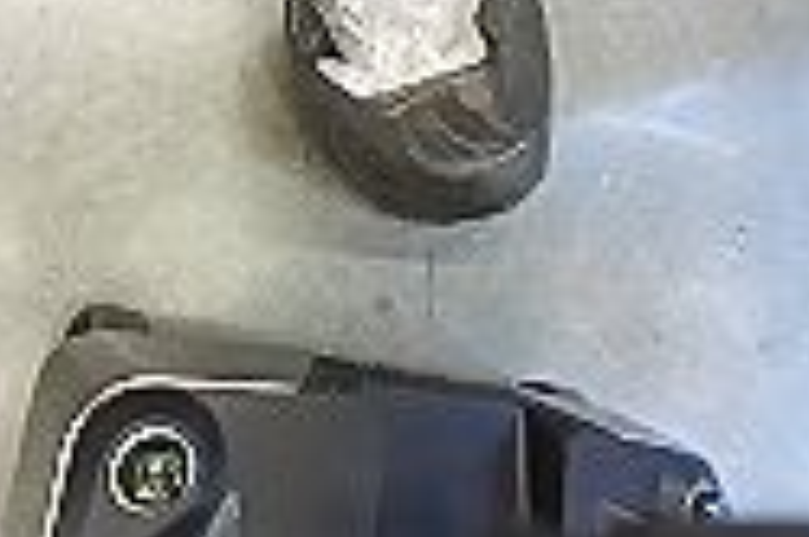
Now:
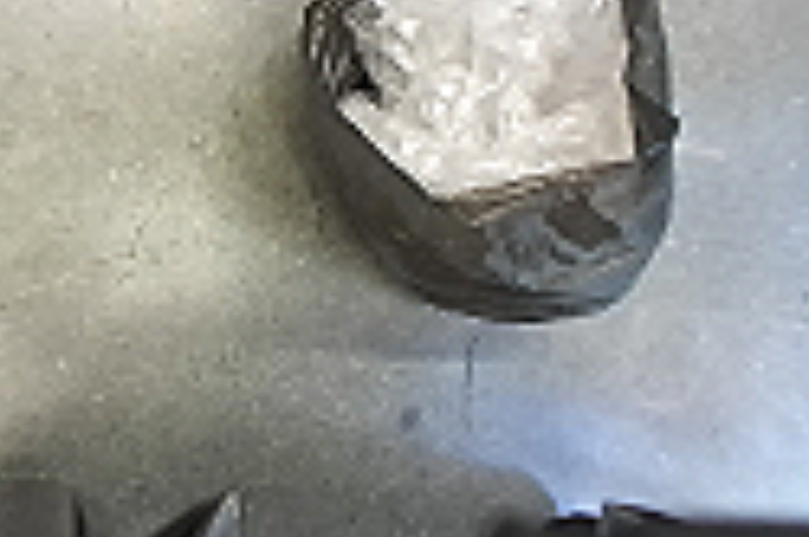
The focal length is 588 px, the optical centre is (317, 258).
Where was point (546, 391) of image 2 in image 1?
[497, 291]
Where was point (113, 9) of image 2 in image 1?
[159, 8]
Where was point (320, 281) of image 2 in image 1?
[310, 197]
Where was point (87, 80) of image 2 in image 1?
[143, 56]
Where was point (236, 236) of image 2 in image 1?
[246, 162]
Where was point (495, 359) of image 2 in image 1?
[452, 262]
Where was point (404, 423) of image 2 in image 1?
[379, 307]
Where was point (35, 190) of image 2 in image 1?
[111, 128]
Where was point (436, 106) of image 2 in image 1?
[376, 56]
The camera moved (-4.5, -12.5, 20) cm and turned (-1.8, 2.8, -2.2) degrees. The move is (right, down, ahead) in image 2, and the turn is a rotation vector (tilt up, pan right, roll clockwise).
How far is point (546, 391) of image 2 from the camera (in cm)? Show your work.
In image 1: (497, 291)
Lens distortion: small
Without the rotation = (497, 291) rotated by (1.8, -2.8, 2.2) degrees = (465, 278)
Disparity in y = 278 - 391 = -113 px
Pixels from centre = 278 - 258 = 20 px
Depth = (focal length × move down - pixels from centre × move ahead) / disparity = (588 × (-12.5) - 20 × 20) / (-113) = (-7350 - 400) / (-113) = -7750 / (-113) = 68.6 cm
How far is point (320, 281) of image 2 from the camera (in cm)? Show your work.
In image 1: (310, 197)
Lens distortion: small
Without the rotation = (310, 197) rotated by (1.8, -2.8, 2.2) degrees = (284, 177)
Disparity in y = 177 - 281 = -104 px
Pixels from centre = 177 - 258 = -81 px
Depth = (focal length × move down - pixels from centre × move ahead) / disparity = (588 × (-12.5) - (-81) × 20) / (-104) = (-7350 - (-1620)) / (-104) = -5730 / (-104) = 55.1 cm
